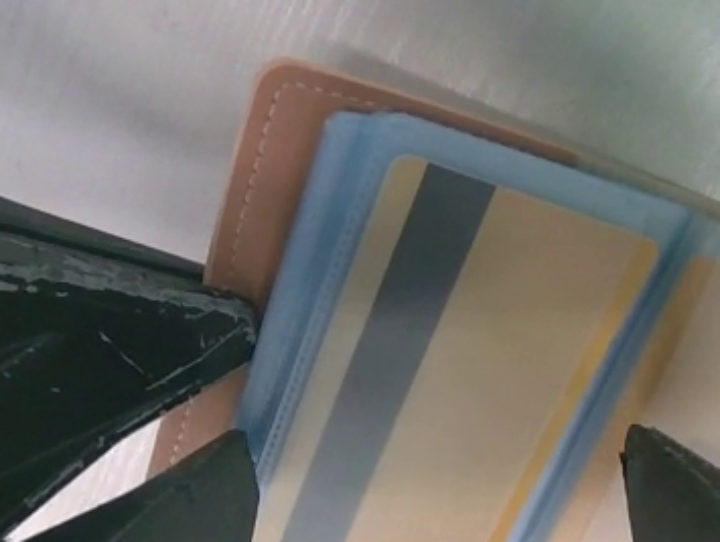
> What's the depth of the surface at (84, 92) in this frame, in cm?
Estimated at 17.6 cm.
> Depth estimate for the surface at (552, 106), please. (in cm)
15.2 cm from the camera.
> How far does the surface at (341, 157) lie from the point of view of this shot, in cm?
It's 12.7 cm away.
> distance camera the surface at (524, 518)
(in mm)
Its depth is about 157 mm.
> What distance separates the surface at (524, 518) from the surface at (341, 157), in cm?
Looks like 8.3 cm.
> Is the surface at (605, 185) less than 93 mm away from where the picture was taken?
No
